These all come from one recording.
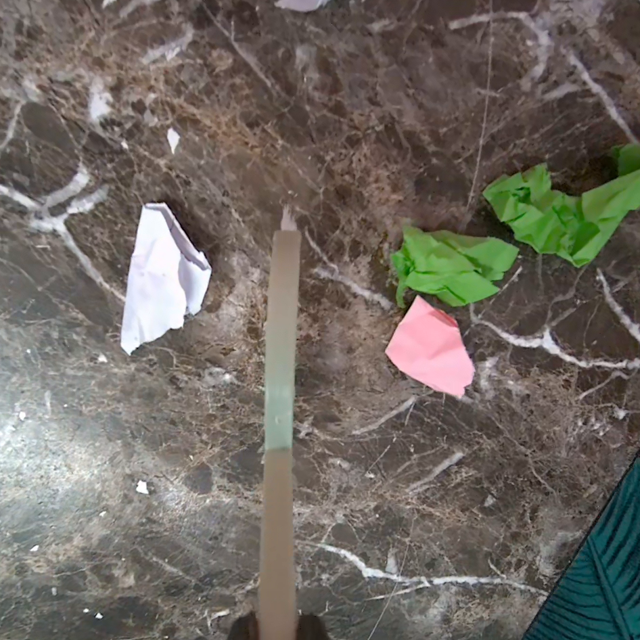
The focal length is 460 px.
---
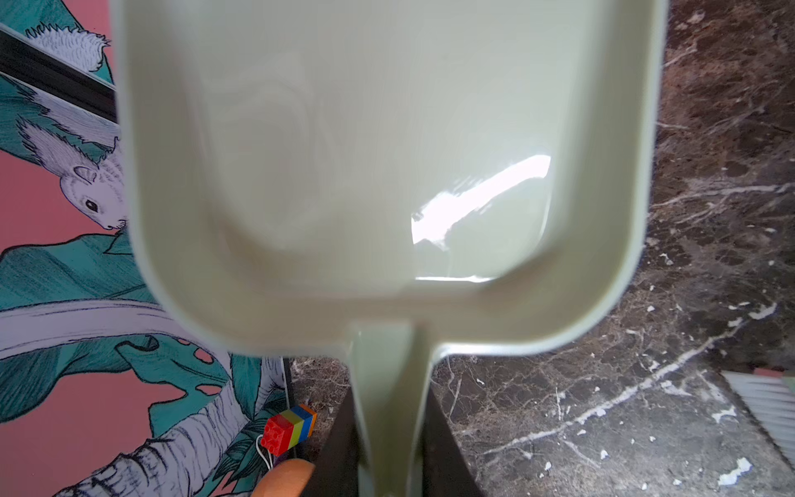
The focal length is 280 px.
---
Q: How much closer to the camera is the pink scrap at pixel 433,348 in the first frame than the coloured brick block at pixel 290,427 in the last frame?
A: 138 mm.
